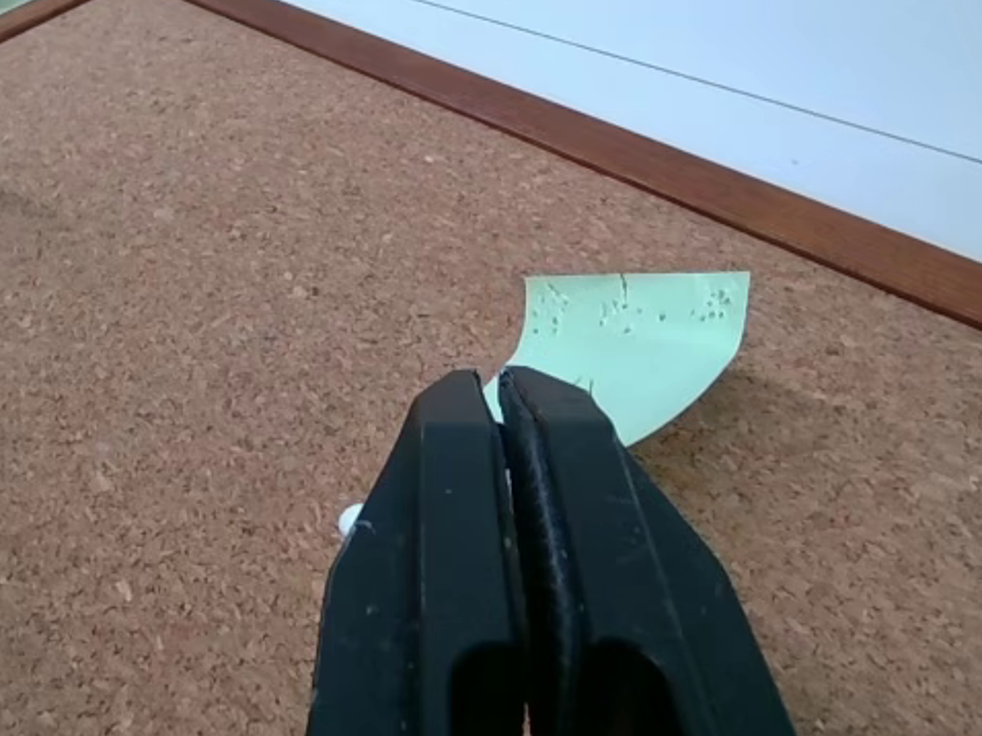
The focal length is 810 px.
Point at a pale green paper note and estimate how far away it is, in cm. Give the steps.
Position in the image: (646, 342)
Endpoints: (510, 361), (732, 357)
Size in the image = sqrt((732 - 510)**2 + (361 - 357)**2) = 222 px
Physical size ~ 4.2 cm
Depth = focal length * physical size / size in the image = 810 * 4.2 / 222 = 15.3 cm
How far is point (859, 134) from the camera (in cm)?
22.2
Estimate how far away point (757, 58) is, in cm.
24.8
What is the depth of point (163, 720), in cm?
12.8
